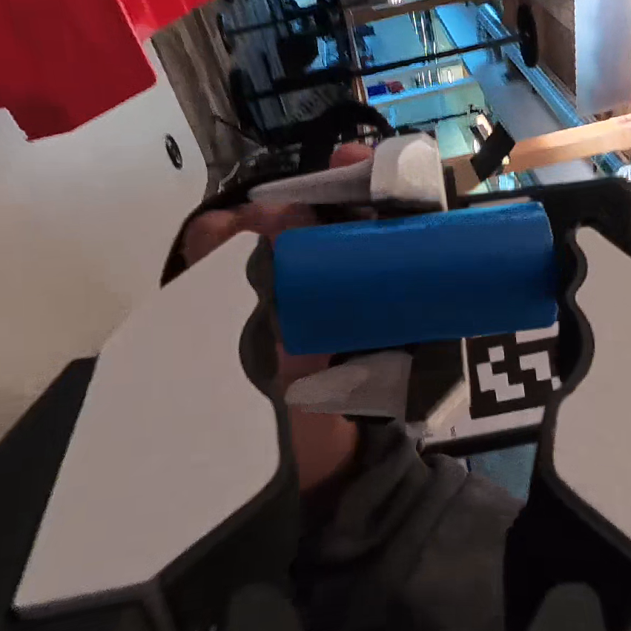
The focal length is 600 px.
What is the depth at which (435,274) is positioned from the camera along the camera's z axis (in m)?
0.125

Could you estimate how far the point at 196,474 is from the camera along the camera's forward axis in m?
0.077

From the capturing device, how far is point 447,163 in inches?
118.92

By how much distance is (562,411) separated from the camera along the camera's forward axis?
0.250 ft

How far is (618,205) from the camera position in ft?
0.761

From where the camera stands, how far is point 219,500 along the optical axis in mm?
73

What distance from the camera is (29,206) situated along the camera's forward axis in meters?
0.369

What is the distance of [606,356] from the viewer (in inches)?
3.28

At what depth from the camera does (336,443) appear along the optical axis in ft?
1.413

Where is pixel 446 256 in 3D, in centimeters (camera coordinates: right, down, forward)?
(2.9, -1.3, 12.5)

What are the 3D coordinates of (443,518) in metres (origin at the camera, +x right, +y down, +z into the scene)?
(0.102, 0.155, 0.455)

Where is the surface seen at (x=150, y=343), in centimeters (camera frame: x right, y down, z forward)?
(-2.4, 0.4, 9.9)
